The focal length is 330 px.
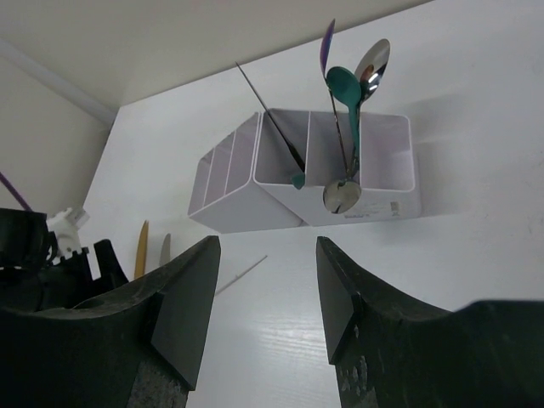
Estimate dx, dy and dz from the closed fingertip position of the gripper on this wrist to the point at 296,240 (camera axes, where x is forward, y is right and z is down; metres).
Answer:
(0.292, 0.028, 0.033)

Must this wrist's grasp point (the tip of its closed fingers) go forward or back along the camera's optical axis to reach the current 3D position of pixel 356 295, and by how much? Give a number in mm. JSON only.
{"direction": "back", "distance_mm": 68}

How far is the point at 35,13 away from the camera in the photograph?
0.60 metres

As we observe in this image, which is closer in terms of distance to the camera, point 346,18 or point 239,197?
point 239,197

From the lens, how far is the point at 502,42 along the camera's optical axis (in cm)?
41.7

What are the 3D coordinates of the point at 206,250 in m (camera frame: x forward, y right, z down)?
(0.126, -0.027, 0.018)

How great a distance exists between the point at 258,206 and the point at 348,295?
31.4 cm

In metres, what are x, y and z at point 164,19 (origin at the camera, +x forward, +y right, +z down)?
(0.585, -0.204, -0.321)

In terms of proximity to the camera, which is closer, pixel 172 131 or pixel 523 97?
pixel 523 97

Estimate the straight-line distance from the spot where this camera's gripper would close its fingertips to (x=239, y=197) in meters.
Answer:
0.23

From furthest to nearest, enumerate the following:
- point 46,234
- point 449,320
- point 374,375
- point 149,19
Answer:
1. point 149,19
2. point 46,234
3. point 374,375
4. point 449,320

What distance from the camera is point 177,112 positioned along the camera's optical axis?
2.312 ft

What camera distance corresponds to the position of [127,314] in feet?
0.21

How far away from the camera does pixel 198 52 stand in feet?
2.12

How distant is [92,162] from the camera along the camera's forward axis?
81.7 cm

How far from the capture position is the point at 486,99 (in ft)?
1.30

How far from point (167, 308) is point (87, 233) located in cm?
70.1

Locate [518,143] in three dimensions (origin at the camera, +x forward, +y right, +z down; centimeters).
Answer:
(35.9, 26.0, -6.4)

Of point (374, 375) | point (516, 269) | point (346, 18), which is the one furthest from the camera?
point (346, 18)

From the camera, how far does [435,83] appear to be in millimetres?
437

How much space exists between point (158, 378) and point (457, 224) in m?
0.35

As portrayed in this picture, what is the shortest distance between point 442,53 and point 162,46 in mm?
496

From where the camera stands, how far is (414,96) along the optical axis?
0.44 metres

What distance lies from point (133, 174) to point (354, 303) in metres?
0.69

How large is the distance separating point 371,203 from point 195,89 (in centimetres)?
51.2

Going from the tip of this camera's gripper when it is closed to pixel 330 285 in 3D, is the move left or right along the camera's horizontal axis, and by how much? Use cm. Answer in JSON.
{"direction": "right", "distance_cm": 2.2}

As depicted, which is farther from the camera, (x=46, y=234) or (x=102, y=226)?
(x=102, y=226)
